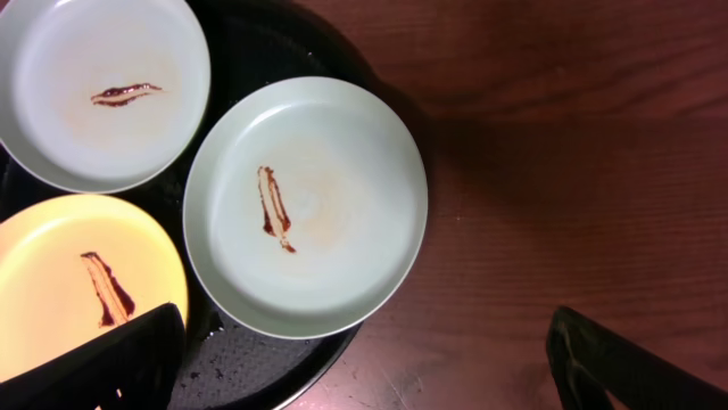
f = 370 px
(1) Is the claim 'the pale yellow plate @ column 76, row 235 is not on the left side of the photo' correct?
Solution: no
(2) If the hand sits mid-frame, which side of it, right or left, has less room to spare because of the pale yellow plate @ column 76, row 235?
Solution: left
